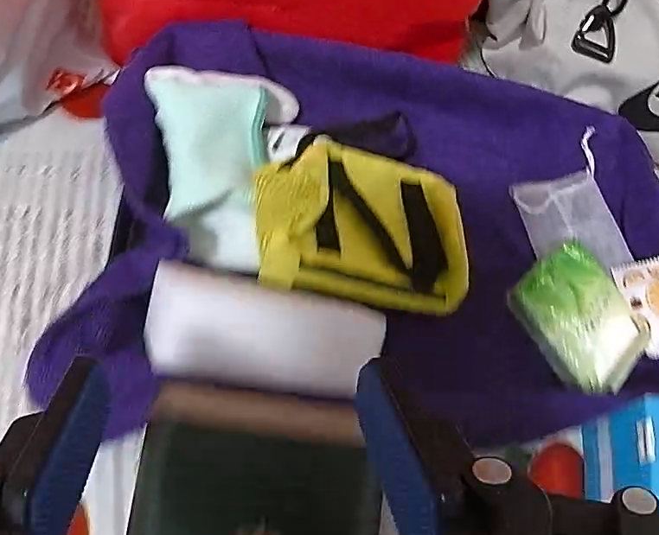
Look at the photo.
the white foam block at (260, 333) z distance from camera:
17.1 cm
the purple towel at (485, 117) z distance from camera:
32.8 cm
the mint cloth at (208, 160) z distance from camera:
23.4 cm
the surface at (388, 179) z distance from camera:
25.5 cm
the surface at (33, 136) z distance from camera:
25.5 cm
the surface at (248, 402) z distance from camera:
16.3 cm
